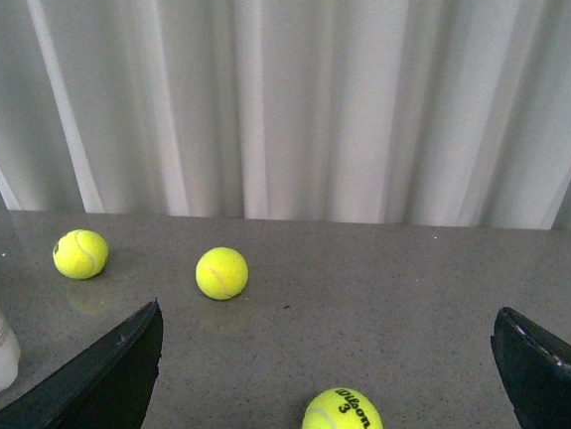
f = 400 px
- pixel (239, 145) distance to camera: 663mm
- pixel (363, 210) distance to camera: 704mm
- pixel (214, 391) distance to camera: 395mm
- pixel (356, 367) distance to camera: 423mm
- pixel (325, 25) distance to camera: 571mm
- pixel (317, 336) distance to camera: 464mm
